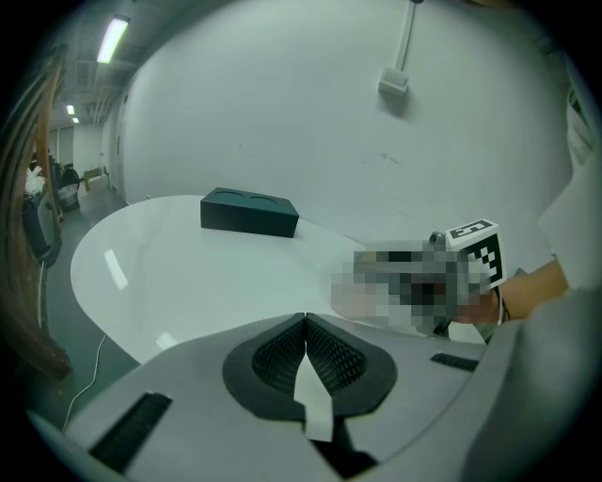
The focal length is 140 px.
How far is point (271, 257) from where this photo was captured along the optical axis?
31.3cm

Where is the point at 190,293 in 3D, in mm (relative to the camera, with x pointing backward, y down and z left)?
(-179, 79, 174)

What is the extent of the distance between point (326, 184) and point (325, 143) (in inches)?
5.87

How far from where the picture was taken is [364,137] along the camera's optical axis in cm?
39.1

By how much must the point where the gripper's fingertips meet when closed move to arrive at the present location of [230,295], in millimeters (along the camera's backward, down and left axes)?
(-93, 31, 122)

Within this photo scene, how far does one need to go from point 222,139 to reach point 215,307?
2.488 feet

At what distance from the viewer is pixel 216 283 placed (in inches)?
8.29

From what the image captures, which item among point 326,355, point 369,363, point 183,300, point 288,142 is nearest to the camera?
point 369,363

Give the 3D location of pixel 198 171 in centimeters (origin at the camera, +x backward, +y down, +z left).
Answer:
(-66.9, -41.1, 60.7)

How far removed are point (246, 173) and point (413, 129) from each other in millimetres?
670

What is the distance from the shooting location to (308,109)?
40.5 cm

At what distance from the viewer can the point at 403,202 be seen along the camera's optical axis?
42.5cm

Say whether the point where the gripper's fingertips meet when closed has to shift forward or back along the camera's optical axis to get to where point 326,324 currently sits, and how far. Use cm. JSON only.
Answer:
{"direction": "back", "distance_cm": 2.1}

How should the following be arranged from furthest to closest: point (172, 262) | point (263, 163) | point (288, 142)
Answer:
point (263, 163)
point (288, 142)
point (172, 262)

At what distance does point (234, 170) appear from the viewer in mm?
594

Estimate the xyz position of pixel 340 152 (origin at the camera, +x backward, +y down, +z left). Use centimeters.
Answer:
(-43.3, -31.1, -13.0)

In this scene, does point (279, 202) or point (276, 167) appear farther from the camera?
point (276, 167)

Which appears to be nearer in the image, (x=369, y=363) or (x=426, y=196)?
(x=369, y=363)

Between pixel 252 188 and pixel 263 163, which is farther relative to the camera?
pixel 252 188

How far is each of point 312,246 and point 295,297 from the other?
19.6cm

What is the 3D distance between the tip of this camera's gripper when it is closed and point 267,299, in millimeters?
132

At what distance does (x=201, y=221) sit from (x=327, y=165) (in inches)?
17.14

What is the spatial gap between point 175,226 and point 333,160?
525 millimetres

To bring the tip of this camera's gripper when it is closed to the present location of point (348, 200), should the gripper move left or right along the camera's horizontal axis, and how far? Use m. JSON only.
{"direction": "right", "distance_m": 0.155}

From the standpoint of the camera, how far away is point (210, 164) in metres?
0.63

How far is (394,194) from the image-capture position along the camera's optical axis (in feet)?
1.40

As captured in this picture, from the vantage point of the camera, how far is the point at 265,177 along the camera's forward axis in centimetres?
55.7
